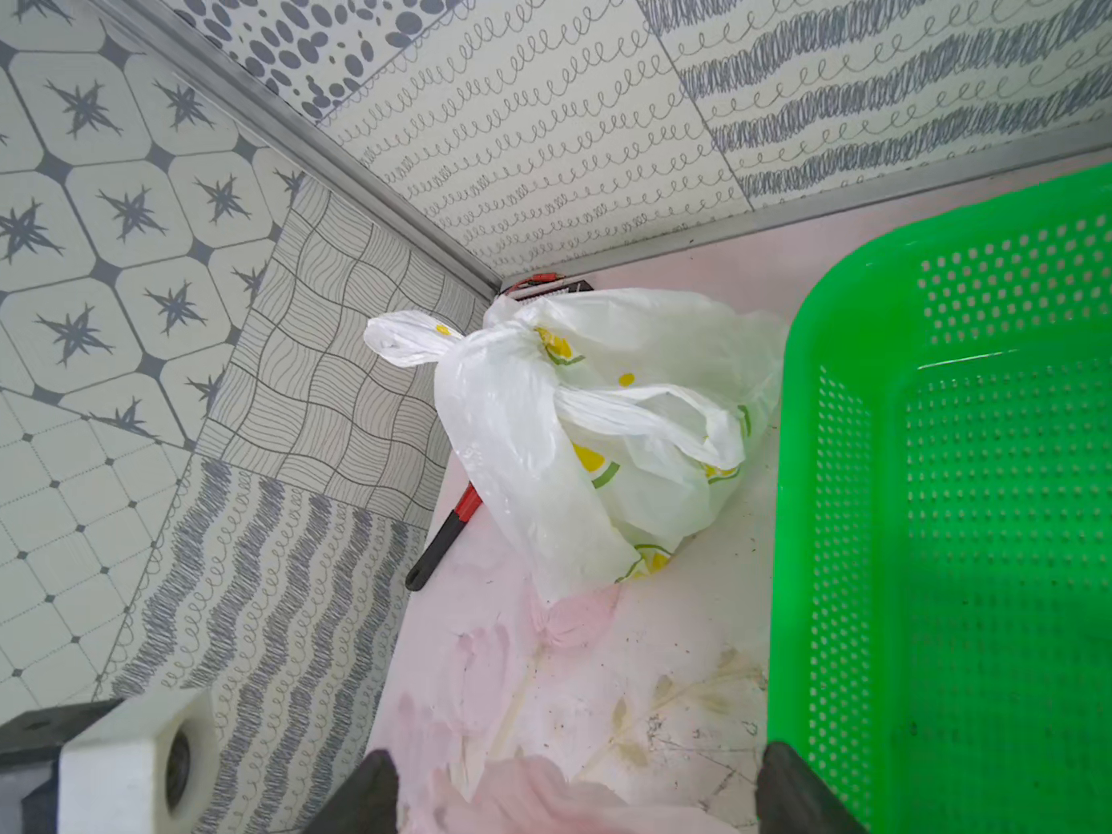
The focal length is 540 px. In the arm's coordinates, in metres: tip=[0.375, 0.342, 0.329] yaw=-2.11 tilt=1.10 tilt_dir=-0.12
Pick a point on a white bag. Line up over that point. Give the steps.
White bag: at (606, 398)
Where the gripper would land: (905, 782)
Error right in the image: about -0.075 m
Error up in the image: about 0.178 m
Image right, in the arm's axes = (cos(yaw), sin(yaw)) = (cos(-2.11), sin(-2.11)) = (-0.513, -0.858)
Image up, in the arm's axes = (-sin(yaw), cos(yaw)) = (0.858, -0.513)
Move = error right * image right + error up * image up = -0.075 * (-0.513, -0.858) + 0.178 * (0.858, -0.513) = (0.191, -0.027) m
Target = tip + move = (0.375, 0.342) + (0.191, -0.027) = (0.566, 0.315) m
Distance to move = sqrt(0.191^2 + (-0.027)^2) = 0.193 m
Lined up before moving (within 0.02 m)? 0.193 >= 0.02, so no
